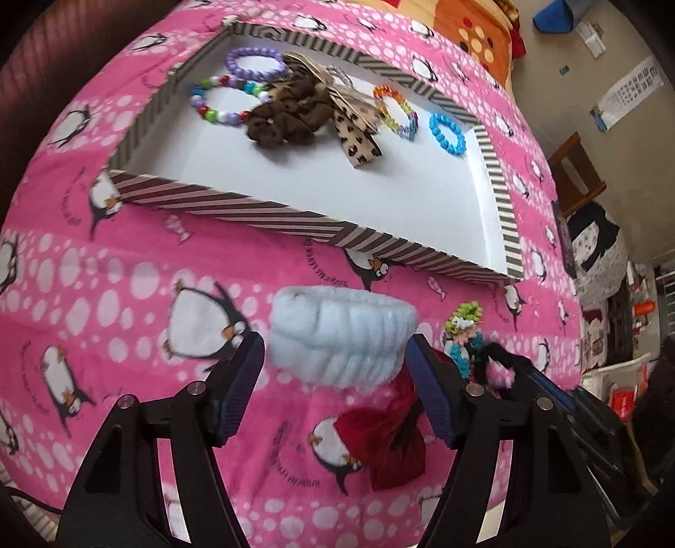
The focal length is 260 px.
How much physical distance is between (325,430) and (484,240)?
0.234m

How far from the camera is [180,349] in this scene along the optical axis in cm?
12.4

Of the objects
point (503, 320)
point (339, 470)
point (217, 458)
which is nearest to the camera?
point (217, 458)

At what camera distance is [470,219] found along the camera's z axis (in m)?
0.240

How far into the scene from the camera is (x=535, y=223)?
0.324 meters

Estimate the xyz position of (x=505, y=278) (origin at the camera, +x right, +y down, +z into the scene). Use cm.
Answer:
(14.7, 0.2, 18.9)

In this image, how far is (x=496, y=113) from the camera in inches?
13.95

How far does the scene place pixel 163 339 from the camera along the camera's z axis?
12.1 centimetres

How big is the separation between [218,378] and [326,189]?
14.7 cm

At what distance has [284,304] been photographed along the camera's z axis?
0.405 ft

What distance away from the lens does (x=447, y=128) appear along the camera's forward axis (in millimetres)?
274

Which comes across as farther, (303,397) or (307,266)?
(307,266)

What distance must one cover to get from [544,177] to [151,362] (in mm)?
659

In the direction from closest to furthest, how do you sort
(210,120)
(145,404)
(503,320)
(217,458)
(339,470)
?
1. (145,404)
2. (217,458)
3. (339,470)
4. (210,120)
5. (503,320)

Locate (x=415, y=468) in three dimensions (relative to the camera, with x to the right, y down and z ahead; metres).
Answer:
(0.057, 0.136, 0.141)

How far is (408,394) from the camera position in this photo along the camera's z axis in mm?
158

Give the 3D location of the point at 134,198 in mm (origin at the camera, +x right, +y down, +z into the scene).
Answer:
(-124, -48, 121)

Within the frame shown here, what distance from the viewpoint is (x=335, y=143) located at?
0.643 feet

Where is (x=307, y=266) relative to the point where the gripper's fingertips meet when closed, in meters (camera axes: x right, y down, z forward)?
(-0.017, -0.041, 0.033)

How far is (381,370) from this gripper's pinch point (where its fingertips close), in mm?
30

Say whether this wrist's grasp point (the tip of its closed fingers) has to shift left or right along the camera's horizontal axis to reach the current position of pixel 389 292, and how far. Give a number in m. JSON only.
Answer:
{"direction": "right", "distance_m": 0.039}

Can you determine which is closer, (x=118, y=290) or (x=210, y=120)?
(x=118, y=290)

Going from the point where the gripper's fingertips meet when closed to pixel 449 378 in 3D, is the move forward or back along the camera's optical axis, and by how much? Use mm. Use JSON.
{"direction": "back", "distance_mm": 49}

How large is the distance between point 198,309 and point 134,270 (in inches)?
1.89

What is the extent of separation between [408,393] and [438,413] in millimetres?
91

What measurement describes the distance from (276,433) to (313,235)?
0.401 feet
